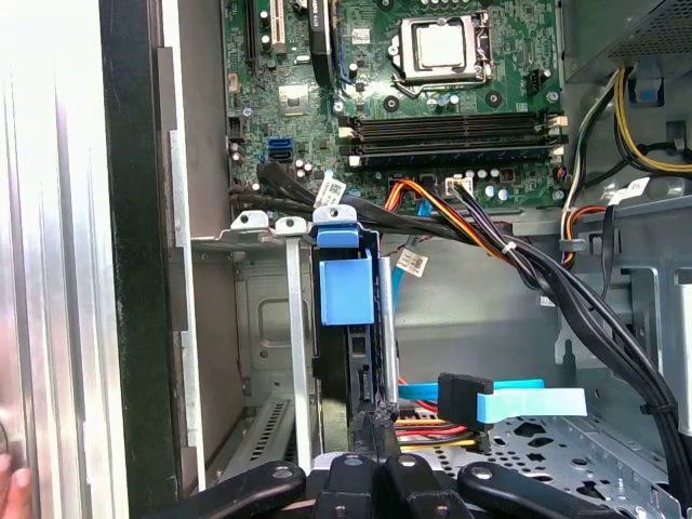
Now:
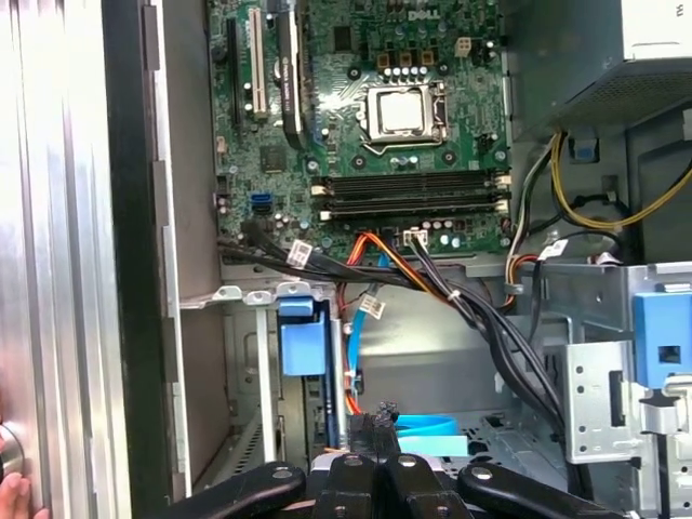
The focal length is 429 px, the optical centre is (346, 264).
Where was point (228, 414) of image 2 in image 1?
[241, 393]
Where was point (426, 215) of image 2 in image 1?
[469, 163]
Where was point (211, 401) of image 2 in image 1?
[223, 374]
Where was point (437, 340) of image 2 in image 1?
[478, 309]
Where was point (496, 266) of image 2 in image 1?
[547, 223]
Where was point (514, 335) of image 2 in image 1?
[586, 292]
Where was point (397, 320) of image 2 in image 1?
[433, 287]
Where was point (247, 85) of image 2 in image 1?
[263, 14]
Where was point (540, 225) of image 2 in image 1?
[596, 178]
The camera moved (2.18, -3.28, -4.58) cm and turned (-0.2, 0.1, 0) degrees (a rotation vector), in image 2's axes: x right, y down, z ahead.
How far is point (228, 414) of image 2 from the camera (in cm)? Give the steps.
Match in image 1: (241, 393)
Lens distortion: small
Corrected for the turn = (241, 393) rotated by (0.2, -0.1, 0) degrees = (240, 391)
Disparity in y = 391 - 414 = -23 px
Pixels from centre = 391 - 264 = 127 px
Depth = (focal length * move down - pixels from centre * move ahead) / disparity = (429 * (-3.28) - 127 * (-4.58)) / (-23) = (-1407.12 - (-581.66)) / (-23) = -825.46 / (-23) = 35.9 cm
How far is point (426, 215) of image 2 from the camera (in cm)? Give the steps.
Match in image 1: (469, 163)
Lens distortion: small
Corrected for the turn = (469, 163) rotated by (0.2, -0.1, 0) degrees = (468, 161)
Disparity in y = 161 - 215 = -54 px
Pixels from centre = 161 - 264 = -103 px
Depth = (focal length * move down - pixels from centre * move ahead) / disparity = (429 * (-3.28) - (-103) * (-4.58)) / (-54) = (-1407.12 - 471.74) / (-54) = -1878.86 / (-54) = 34.8 cm
